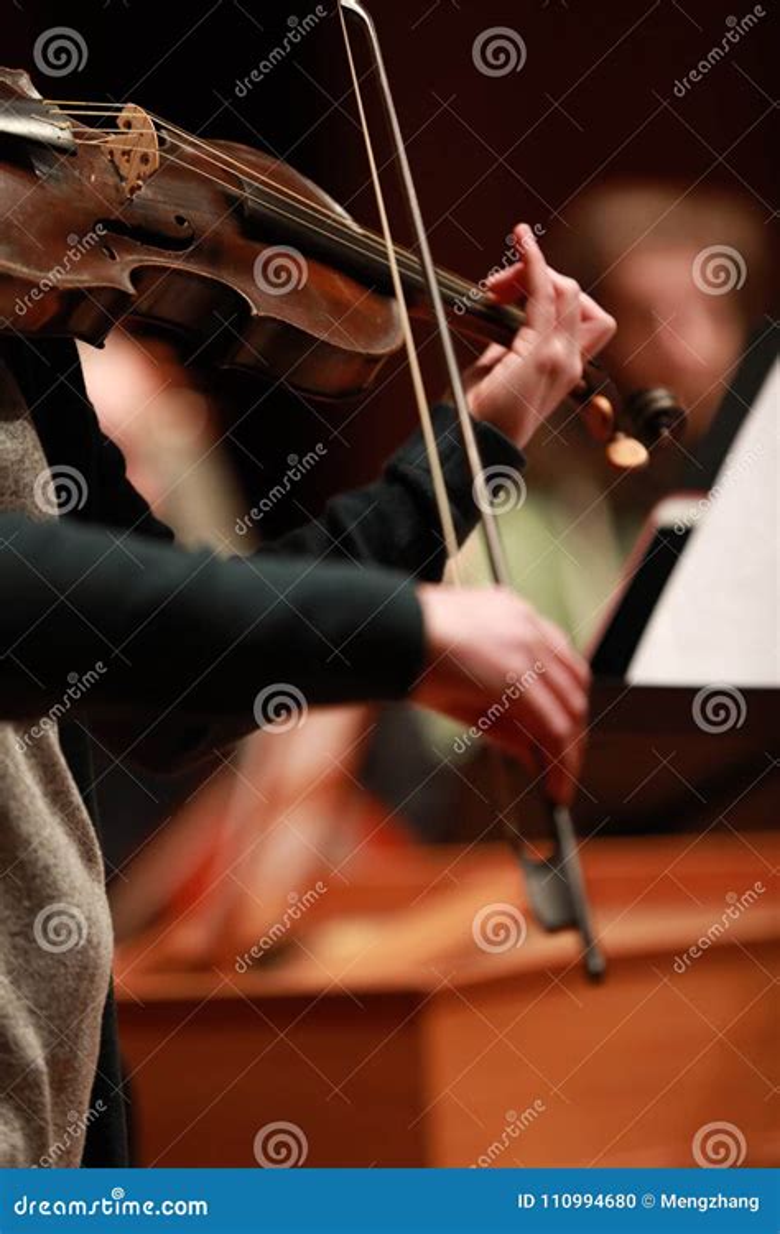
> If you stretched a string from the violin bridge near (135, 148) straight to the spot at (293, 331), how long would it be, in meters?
0.12 m
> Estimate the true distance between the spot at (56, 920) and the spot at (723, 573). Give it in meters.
0.76 m
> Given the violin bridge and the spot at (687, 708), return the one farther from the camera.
The spot at (687, 708)
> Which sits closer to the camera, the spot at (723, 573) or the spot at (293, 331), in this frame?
The spot at (293, 331)
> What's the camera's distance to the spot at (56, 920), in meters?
1.11 m
